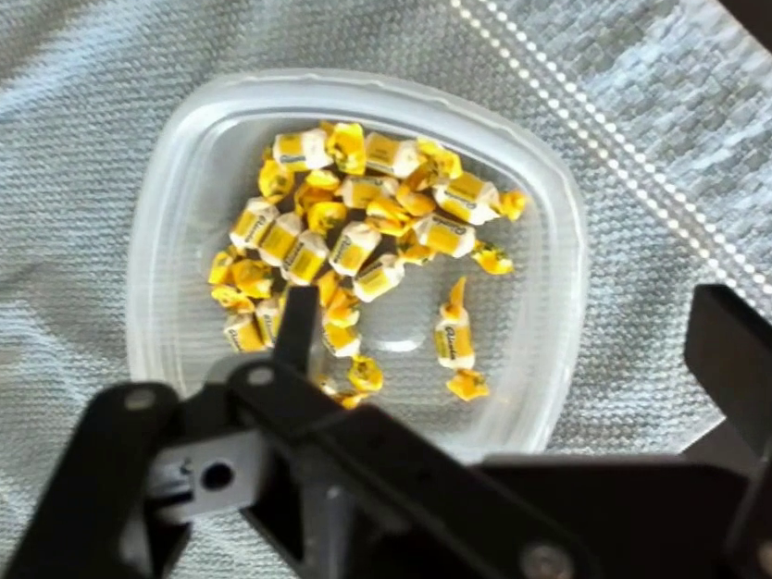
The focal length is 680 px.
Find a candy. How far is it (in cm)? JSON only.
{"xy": [354, 248], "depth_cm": 28.5}
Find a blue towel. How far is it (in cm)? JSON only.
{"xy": [18, 192], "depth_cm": 34.1}
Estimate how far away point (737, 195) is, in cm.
25.9
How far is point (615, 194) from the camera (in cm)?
27.1
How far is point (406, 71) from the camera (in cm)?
28.0
